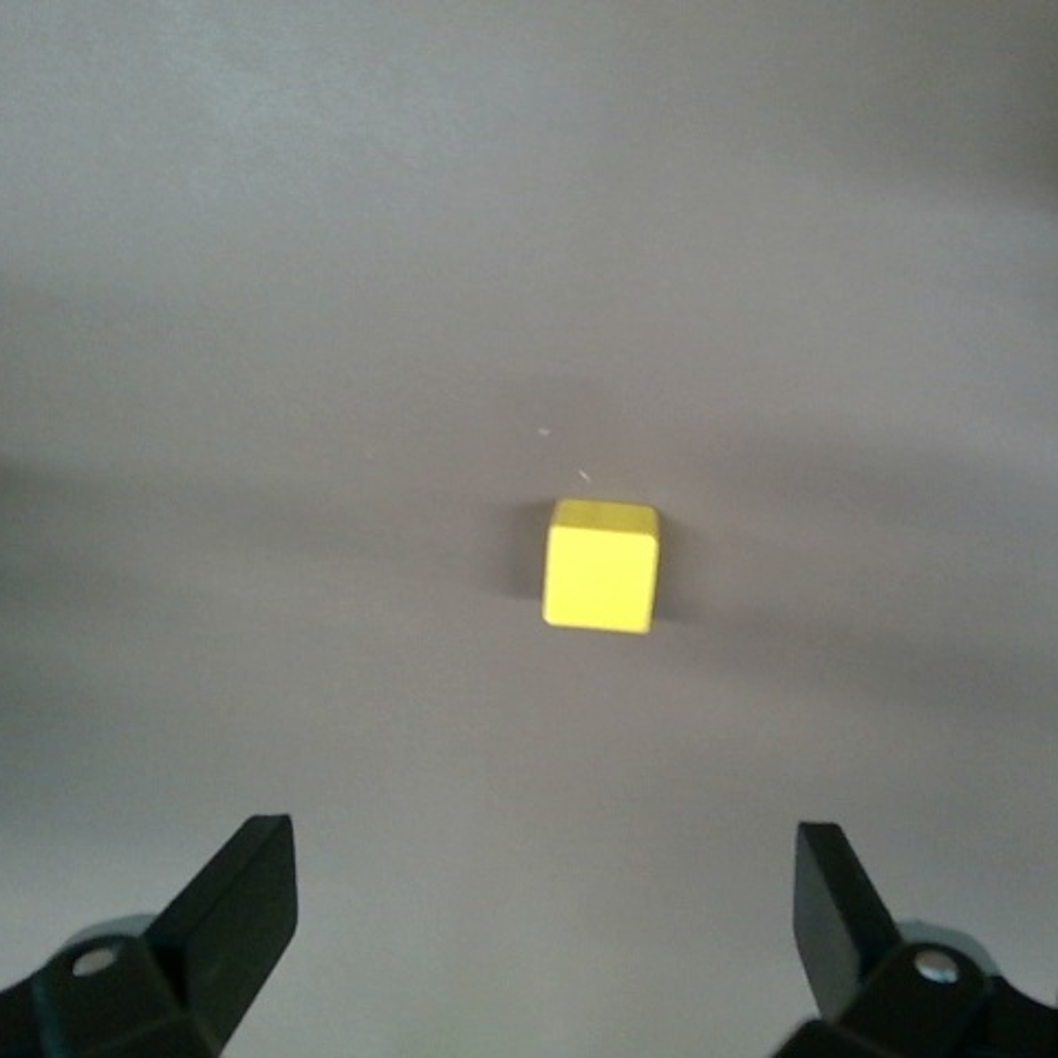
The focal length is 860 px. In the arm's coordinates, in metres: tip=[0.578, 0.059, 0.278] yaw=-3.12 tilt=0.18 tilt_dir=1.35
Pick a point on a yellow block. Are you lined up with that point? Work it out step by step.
Yellow block: at (600, 552)
Spot straight below the gripper: (605, 490)
Offset right in the image ≈ -0.001 m
Offset up in the image ≈ -0.018 m
Image right, in the arm's axes = (cos(yaw), sin(yaw)) = (cos(-3.12), sin(-3.12)) = (-1.000, -0.022)
Image up, in the arm's axes = (-sin(yaw), cos(yaw)) = (0.022, -1.000)
Move = offset right × image right + offset up × image up = -0.001 × (-1.000, -0.022) + (-0.018) × (0.022, -1.000) = (0.001, 0.018) m
Goal = tip + move = (0.578, 0.059) + (0.001, 0.018) = (0.579, 0.077) m
Length of the move = √(0.001² + 0.018²) = 0.018 m
Lined up (within 0.02 m)? 0.018 < 0.02, so yes
